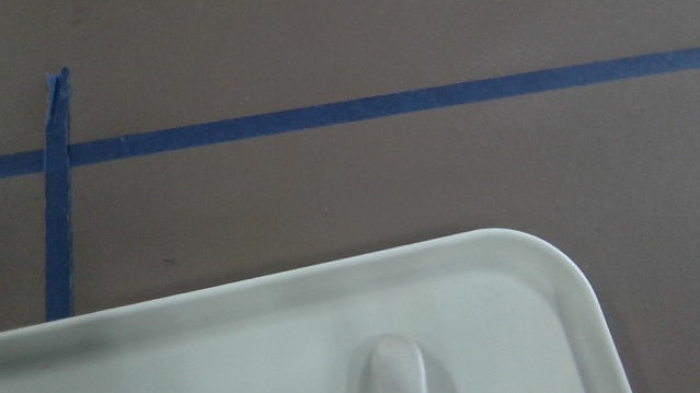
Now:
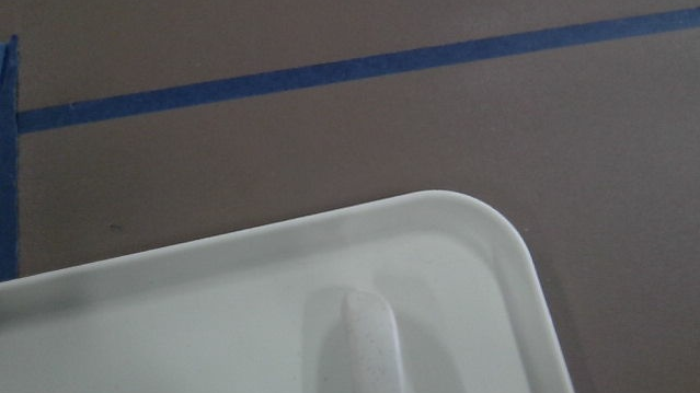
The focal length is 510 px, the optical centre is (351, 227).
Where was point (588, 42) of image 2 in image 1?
[640, 74]
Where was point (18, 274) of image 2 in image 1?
[71, 308]
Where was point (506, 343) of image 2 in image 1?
[569, 384]
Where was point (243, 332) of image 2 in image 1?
[299, 371]
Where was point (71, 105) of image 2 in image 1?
[123, 138]
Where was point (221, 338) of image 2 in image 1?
[277, 378]
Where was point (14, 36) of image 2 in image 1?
[64, 69]
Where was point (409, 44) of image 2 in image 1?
[459, 77]
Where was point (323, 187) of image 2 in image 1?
[377, 222]
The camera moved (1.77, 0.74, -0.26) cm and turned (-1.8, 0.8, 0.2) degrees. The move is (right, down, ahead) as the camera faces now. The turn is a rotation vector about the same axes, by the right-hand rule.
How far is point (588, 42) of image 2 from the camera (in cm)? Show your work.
In image 1: (640, 74)
Lens distortion: small
Corrected for the turn = (640, 74) rotated by (1.8, -0.8, -0.2) degrees = (633, 57)
Disparity in x = 633 - 588 = 45 px
Pixels from centre = 633 - 351 = 282 px
Depth = (focal length × move right - pixels from centre × move ahead) / disparity = (510 × 1.77 - 282 × (-0.26)) / 45 = (902.7 - (-73.32)) / 45 = 976.02 / 45 = 21.7 cm
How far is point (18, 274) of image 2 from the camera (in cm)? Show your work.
In image 1: (71, 308)
Lens distortion: small
Corrected for the turn = (71, 308) rotated by (1.8, -0.8, -0.2) degrees = (63, 293)
Disparity in x = 63 - 18 = 45 px
Pixels from centre = 63 - 351 = -288 px
Depth = (focal length × move right - pixels from centre × move ahead) / disparity = (510 × 1.77 - (-288) × (-0.26)) / 45 = (902.7 - 74.88) / 45 = 827.82 / 45 = 18.4 cm
